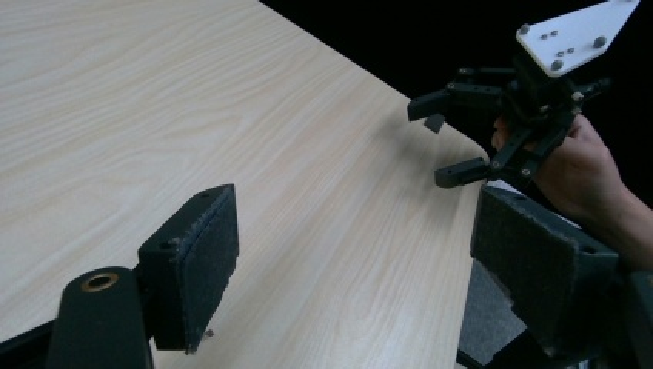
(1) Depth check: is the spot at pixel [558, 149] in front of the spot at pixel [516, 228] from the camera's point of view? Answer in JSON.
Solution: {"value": false}
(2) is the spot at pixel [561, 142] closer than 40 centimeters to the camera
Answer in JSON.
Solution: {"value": true}
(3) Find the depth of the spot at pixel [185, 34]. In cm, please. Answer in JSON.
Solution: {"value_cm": 34.6}
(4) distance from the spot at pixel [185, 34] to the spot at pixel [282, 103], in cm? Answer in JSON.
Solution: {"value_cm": 12.9}
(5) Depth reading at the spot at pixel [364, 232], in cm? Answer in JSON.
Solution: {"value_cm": 26.1}
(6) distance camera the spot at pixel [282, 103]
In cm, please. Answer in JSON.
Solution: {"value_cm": 33.2}
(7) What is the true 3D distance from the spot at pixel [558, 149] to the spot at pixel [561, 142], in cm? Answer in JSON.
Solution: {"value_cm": 1.0}
